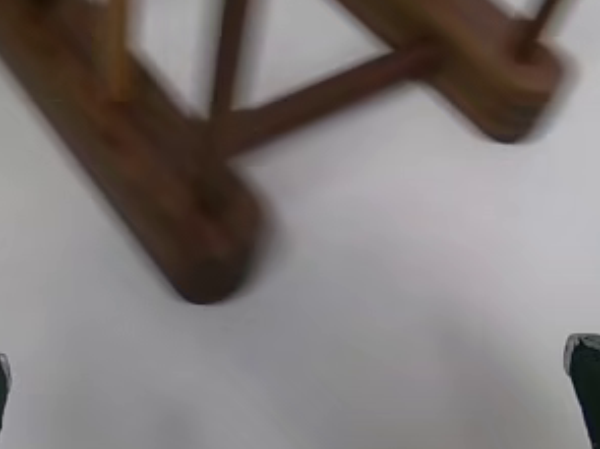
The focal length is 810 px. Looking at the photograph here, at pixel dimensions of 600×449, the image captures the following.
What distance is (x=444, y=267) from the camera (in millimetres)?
193

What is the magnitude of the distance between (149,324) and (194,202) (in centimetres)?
2.8

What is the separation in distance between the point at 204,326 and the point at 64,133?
6.1 centimetres

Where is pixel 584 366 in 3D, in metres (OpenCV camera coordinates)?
(0.034, 0.018, 0.100)

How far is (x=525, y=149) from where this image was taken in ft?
0.74

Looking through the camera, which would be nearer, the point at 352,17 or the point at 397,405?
the point at 397,405

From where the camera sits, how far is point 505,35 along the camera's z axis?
232 millimetres

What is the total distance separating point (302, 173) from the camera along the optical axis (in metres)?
0.21

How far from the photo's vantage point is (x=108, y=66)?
0.18 metres

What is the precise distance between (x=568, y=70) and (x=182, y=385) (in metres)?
0.14

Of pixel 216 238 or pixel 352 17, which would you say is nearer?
pixel 216 238

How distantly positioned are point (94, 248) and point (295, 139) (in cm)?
6.2

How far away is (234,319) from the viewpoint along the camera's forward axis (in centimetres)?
17.7

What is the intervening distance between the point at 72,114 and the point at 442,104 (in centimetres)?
10.4

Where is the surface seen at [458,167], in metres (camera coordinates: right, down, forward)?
(0.041, -0.014, 0.218)

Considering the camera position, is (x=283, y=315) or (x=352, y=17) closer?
(x=283, y=315)

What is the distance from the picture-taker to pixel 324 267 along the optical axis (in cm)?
18.9

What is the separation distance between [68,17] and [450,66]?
103mm

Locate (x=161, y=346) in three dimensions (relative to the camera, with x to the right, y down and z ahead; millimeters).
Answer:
(-30, 26, 169)

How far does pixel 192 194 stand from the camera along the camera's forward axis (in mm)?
175

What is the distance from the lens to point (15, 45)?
19.9 centimetres
